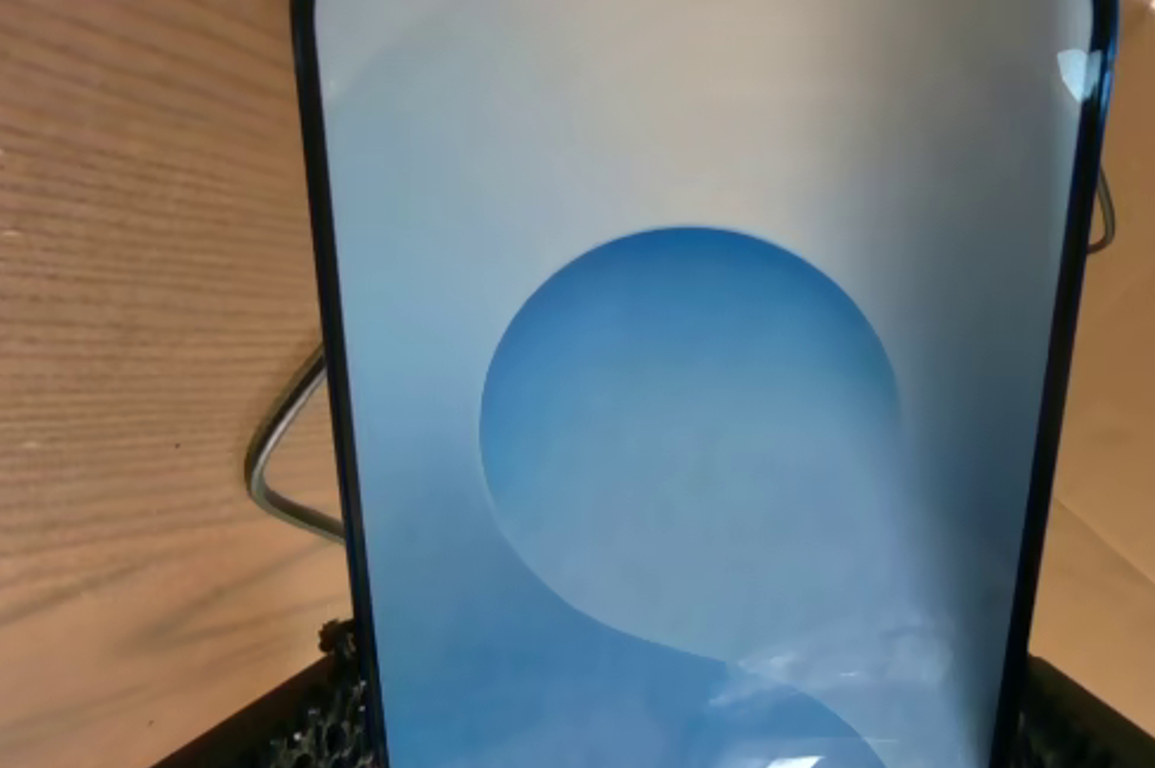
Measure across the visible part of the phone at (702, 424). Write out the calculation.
Actual span ≈ 7.4 cm
Edges: (335, 424), (1058, 424)
Apparent span = 1058 - 335 = 723 px
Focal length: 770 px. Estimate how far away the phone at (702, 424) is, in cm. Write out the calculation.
Depth = focal length × actual span / apparent span = 770 × 7.4 / 723 = 7.9 cm
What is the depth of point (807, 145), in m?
0.073
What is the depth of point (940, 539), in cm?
8.2
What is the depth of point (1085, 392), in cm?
78.5
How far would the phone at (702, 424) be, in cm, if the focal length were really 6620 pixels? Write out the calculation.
Depth = focal length × actual span / apparent span = 6620 × 7.4 / 723 = 67.8 cm
